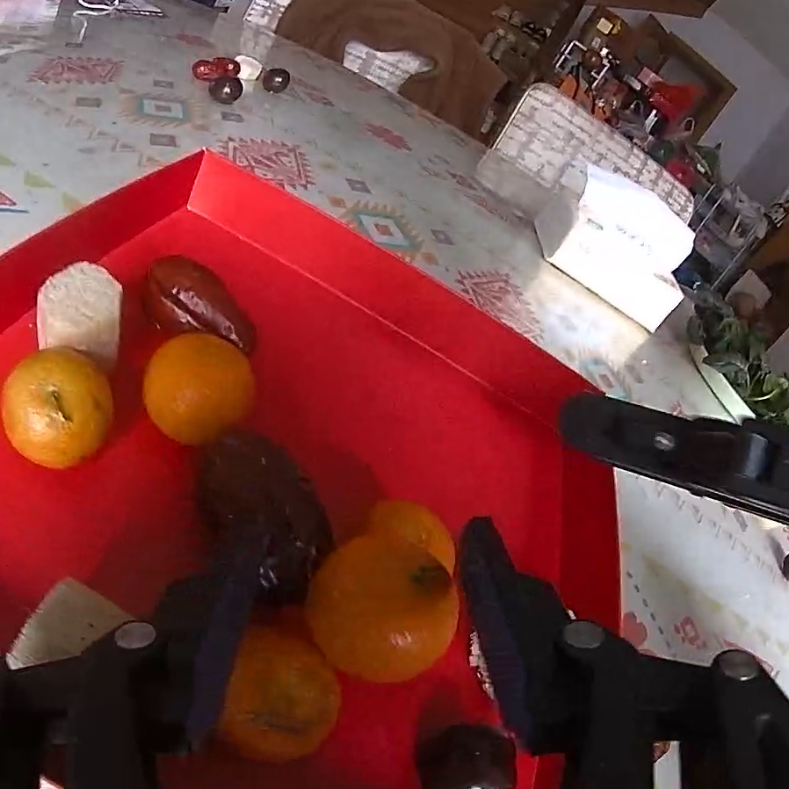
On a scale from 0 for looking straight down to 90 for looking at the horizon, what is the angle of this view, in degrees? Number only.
51

